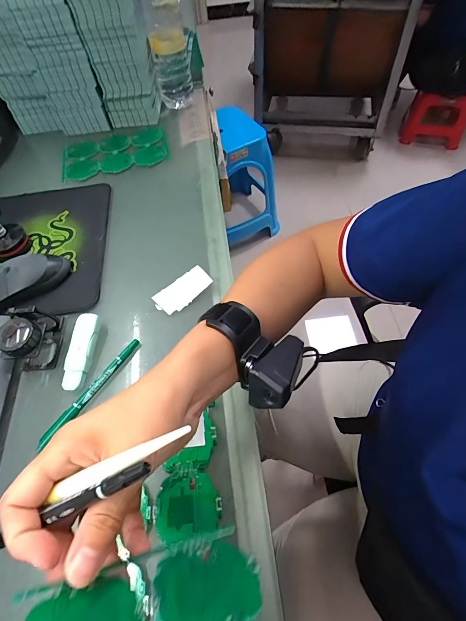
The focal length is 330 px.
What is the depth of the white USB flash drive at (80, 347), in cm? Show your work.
Opposite edges: (91, 313), (69, 391)
Actual span across the line of sight ≈ 9.1 cm
Span in the image = sqrt((91 - 69)^2 + (391 - 313)^2) = 81 px
Depth = focal length * actual span / span in the image = 330 * 9.1 / 81 = 37.1 cm
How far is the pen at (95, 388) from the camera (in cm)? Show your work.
Opposite edges: (139, 341), (36, 450)
Actual span across the line of sight ≈ 15.9 cm
Span in the image = sqrt((139 - 36)^2 + (450 - 341)^2) = 150 px
Depth = focal length * actual span / span in the image = 330 * 15.9 / 150 = 35.0 cm
